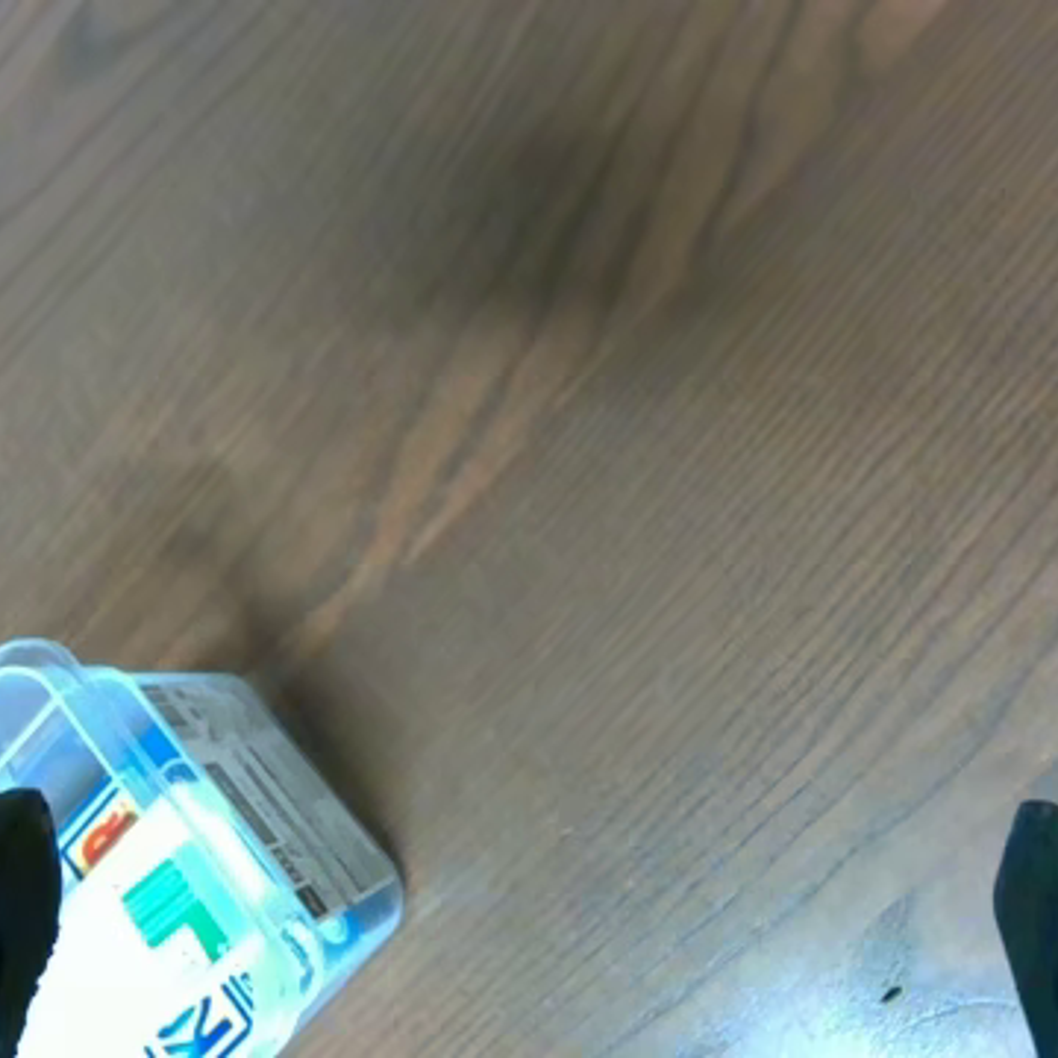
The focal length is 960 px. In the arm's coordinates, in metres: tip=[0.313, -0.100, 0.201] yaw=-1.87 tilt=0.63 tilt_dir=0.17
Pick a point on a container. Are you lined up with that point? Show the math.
Container: at (292, 800)
Spot straight below the gripper: (742, 721)
Gap right in the image ≈ -0.139 m
Gap up in the image ≈ -0.027 m
Image right, in the arm's axes = (cos(yaw), sin(yaw)) = (cos(-1.87), sin(-1.87)) = (-0.295, -0.956)
Image up, in the arm's axes = (-sin(yaw), cos(yaw)) = (0.956, -0.295)
Move = gap right * image right + gap up * image up = -0.139 * (-0.295, -0.956) + (-0.027) * (0.956, -0.295) = (0.015, 0.141) m
Goal = tip + move = (0.313, -0.100) + (0.015, 0.141) = (0.328, 0.041) m
Distance to move = sqrt(0.015^2 + 0.141^2) = 0.142 m
Lined up (within 0.02 m)? 0.142 >= 0.02, so no
